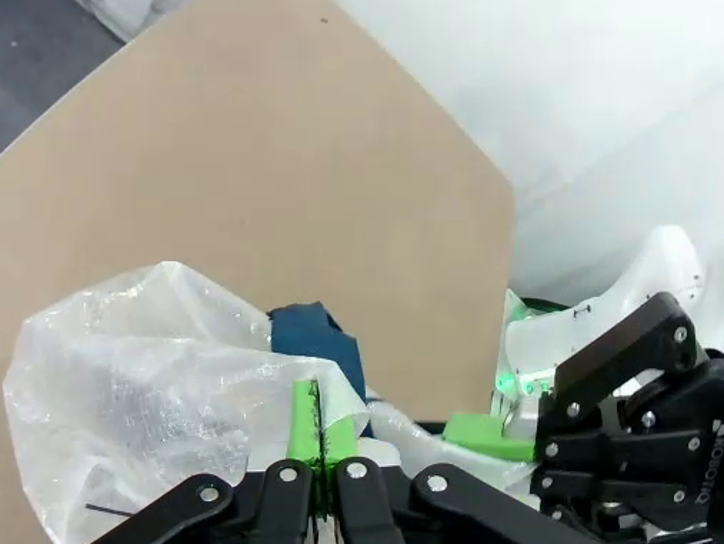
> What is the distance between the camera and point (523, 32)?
about 111 centimeters
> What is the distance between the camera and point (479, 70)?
about 122 centimeters
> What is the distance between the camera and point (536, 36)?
about 111 centimeters
